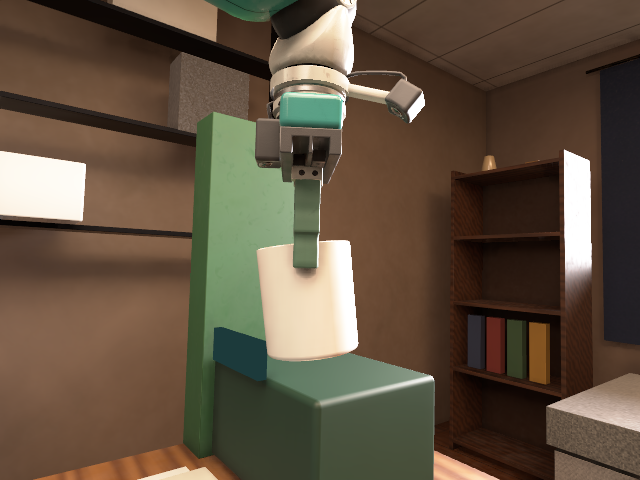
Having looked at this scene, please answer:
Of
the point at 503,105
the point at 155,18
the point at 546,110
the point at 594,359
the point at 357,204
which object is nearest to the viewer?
the point at 155,18

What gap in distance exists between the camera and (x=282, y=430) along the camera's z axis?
27.99 inches

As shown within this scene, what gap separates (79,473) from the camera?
84.0 centimetres

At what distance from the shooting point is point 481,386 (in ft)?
9.38

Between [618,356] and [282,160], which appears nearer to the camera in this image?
[282,160]

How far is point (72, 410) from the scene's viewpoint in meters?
1.67

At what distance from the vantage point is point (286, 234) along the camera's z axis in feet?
3.51

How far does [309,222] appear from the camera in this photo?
1.125ft

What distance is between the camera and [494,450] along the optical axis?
8.165ft

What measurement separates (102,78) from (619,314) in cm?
325.3

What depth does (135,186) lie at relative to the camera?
72.54 inches

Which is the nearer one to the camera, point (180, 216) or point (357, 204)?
point (180, 216)

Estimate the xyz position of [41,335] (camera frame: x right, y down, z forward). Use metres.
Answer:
(-1.082, 0.371, 1.615)

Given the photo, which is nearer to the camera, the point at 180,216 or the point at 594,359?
the point at 180,216

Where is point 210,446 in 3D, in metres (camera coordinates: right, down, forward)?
(-0.245, 0.461, 0.929)

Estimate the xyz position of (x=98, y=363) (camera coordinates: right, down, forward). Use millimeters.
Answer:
(-922, 514, 1731)

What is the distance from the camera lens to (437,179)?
3.16 m

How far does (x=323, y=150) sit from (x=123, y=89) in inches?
71.83

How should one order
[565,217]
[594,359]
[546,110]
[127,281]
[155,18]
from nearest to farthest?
[155,18] < [127,281] < [565,217] < [594,359] < [546,110]

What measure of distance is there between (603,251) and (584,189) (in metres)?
0.71

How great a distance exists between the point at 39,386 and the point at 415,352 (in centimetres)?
222.4

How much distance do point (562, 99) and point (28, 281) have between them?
352.0cm

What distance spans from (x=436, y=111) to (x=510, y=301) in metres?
1.50
